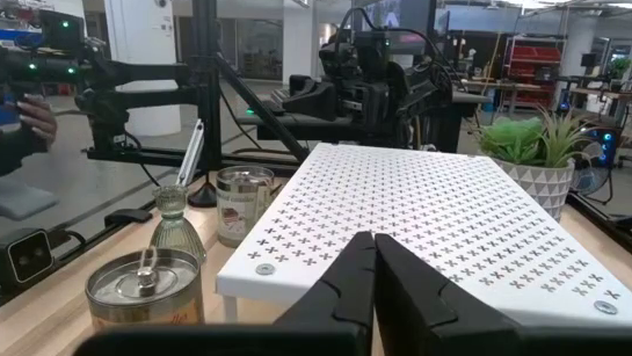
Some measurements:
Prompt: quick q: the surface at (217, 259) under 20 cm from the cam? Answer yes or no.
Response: no

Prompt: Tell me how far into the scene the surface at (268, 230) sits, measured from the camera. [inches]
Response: about 9.7 in

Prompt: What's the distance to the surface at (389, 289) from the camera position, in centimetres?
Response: about 8.0 cm

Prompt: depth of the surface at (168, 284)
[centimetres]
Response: about 27.3 cm

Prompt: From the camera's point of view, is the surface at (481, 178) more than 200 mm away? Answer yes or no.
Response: yes

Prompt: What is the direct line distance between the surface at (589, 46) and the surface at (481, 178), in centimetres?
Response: about 577.8 cm

